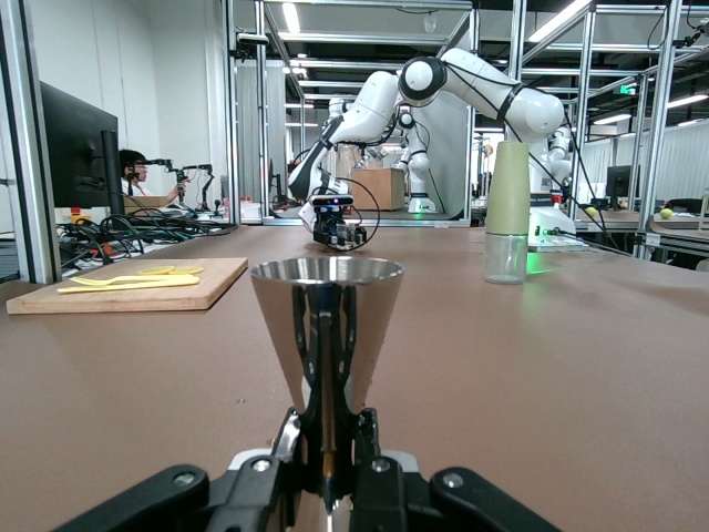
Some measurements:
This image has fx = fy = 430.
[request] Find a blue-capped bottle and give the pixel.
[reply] I don't see a blue-capped bottle.
